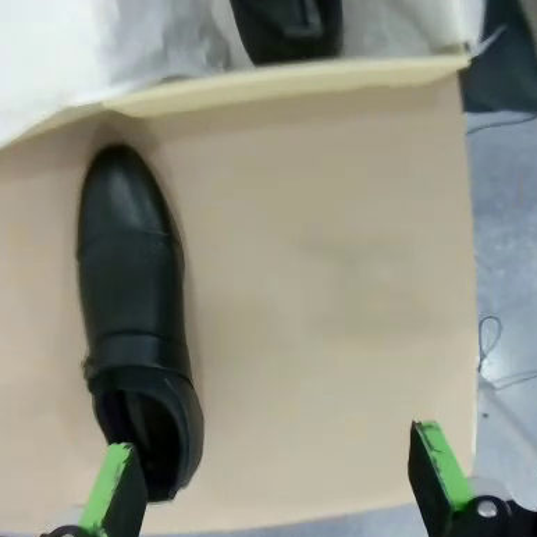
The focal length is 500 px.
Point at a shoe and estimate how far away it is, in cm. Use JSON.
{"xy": [146, 406], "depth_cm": 34.8}
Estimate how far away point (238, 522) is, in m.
0.474
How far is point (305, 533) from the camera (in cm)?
152.2
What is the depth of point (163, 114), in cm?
37.5
